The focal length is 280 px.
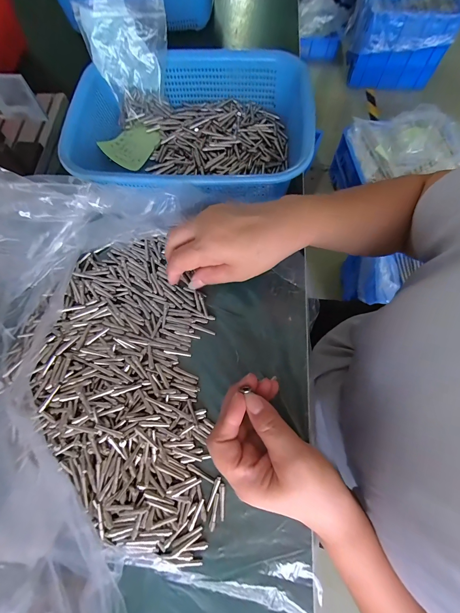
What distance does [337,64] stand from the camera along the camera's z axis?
164.8cm

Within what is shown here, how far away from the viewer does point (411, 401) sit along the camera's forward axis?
212 millimetres

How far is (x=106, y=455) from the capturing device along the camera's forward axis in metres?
0.267

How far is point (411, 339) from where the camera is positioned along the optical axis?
0.790ft

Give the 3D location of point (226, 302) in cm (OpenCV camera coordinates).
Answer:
(-0.4, -0.4, 32.5)

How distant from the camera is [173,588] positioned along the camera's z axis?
228 millimetres

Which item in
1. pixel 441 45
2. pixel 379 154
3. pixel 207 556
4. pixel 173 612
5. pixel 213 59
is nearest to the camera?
pixel 173 612

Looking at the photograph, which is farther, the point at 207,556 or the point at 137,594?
the point at 207,556

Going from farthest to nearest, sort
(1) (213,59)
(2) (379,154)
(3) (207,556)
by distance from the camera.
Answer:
(2) (379,154) > (1) (213,59) > (3) (207,556)

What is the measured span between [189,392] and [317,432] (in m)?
0.203

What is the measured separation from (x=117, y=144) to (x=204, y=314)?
11.32 inches

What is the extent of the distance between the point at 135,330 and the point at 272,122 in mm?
340

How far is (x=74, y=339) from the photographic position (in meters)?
0.299

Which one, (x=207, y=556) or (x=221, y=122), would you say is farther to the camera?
(x=221, y=122)

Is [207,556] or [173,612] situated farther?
[207,556]

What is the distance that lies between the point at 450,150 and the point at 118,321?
1.350m

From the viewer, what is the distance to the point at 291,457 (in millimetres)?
209

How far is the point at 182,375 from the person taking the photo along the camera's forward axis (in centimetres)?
30.1

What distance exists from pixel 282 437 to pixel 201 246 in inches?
6.76

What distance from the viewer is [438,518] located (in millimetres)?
173

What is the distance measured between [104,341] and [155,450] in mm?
123

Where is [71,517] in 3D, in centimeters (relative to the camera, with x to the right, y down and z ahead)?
(-14.9, 19.8, 26.5)

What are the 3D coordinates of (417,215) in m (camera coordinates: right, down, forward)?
(0.200, -0.097, 0.302)
